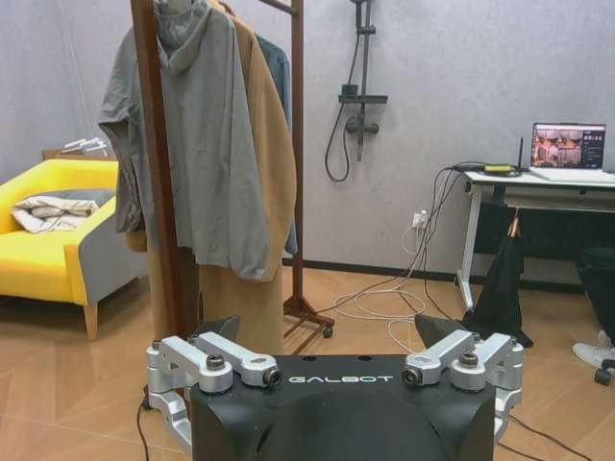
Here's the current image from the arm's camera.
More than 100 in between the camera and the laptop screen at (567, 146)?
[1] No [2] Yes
1
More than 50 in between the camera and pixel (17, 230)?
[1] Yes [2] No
1
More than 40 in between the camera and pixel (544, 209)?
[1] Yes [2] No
1
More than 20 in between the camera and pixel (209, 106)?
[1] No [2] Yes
2
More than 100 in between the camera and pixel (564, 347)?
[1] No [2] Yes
1
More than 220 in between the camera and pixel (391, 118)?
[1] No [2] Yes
1
